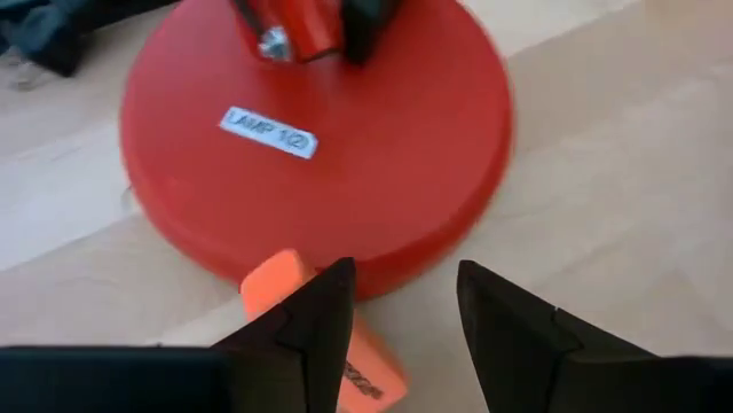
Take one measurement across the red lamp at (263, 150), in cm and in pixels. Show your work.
Actual span: about 13.2 cm
Edges: (121, 150), (509, 150)
Span in pixels = 509 - 121 = 388 px
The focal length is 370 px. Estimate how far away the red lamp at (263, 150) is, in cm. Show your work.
Depth = focal length * actual span / span in pixels = 370 * 13.2 / 388 = 12.6 cm
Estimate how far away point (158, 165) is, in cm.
12.2
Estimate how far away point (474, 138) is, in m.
0.127
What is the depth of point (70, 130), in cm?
15.4
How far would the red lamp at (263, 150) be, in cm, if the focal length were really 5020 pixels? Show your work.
Depth = focal length * actual span / span in pixels = 5020 * 13.2 / 388 = 170.8 cm
